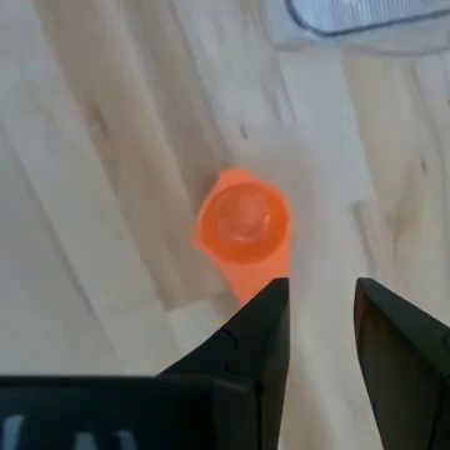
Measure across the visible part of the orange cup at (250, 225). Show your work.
Physical size ~ 6.3 cm
Edges: (209, 257), (287, 199)
Size in pixels = sqrt((287 - 209)**2 + (257 - 199)**2) = 97 px
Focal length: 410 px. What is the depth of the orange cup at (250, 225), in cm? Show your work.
Distance from the camera = focal length * physical size / size in pixels = 410 * 6.3 / 97 = 26.6 cm
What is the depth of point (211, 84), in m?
0.264
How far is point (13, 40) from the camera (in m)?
0.230
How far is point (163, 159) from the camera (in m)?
0.266
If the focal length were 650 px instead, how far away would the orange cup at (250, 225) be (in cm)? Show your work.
Distance from the camera = focal length * physical size / size in pixels = 650 * 6.3 / 97 = 42.2 cm
